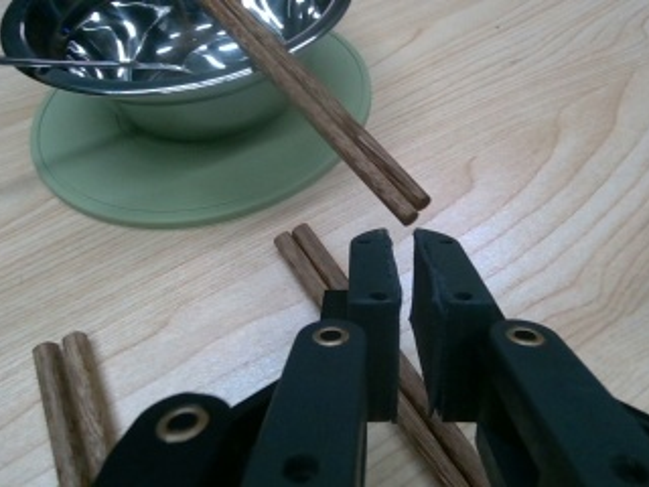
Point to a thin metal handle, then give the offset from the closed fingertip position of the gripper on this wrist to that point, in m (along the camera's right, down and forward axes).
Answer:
[31, 61], offset (-0.113, -0.067, 0.038)

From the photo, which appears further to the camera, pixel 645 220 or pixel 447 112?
pixel 447 112

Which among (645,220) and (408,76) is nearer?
(645,220)

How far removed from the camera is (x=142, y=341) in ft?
0.493

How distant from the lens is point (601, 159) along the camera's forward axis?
17.9cm

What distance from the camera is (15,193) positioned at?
0.643ft

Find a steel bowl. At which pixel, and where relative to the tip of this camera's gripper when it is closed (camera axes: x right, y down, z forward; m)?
(175,57), offset (-0.089, -0.096, 0.103)

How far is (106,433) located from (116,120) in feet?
0.462

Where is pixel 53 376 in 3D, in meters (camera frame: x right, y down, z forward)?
(-0.082, 0.041, 0.140)

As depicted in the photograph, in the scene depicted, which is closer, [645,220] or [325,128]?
[325,128]

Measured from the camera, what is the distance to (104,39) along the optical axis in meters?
0.205

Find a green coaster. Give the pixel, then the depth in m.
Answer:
(179, 171), 0.189 m

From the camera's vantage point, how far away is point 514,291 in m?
0.148

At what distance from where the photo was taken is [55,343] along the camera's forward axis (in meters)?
0.148

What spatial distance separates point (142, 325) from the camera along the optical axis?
153 millimetres

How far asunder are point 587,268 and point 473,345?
11.1 centimetres

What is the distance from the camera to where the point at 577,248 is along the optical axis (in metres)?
0.155

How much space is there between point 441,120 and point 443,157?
0.078 ft

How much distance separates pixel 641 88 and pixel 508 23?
0.269 ft

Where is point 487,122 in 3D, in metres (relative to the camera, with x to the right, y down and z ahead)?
(0.075, -0.056, 0.197)
